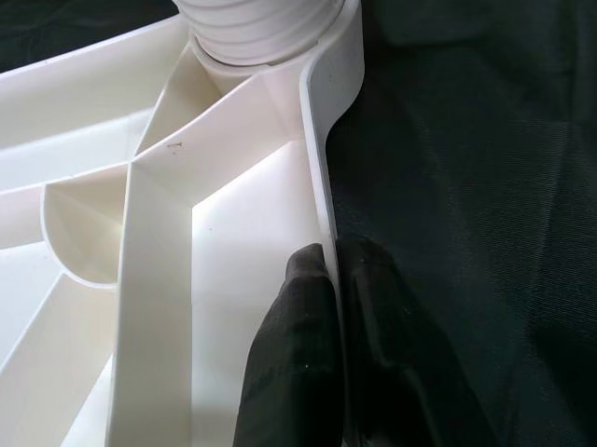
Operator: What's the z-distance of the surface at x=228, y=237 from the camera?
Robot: Around 146 millimetres.
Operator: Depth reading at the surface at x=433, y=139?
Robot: Around 137 millimetres.
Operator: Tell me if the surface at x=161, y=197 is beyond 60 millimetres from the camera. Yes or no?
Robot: Yes.
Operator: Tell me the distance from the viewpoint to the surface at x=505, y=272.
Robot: Around 116 millimetres.
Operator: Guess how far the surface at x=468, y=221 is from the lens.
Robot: Around 123 millimetres.
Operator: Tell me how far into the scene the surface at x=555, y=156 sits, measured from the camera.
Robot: Around 127 millimetres.
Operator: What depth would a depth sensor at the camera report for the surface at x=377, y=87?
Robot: Around 151 millimetres.
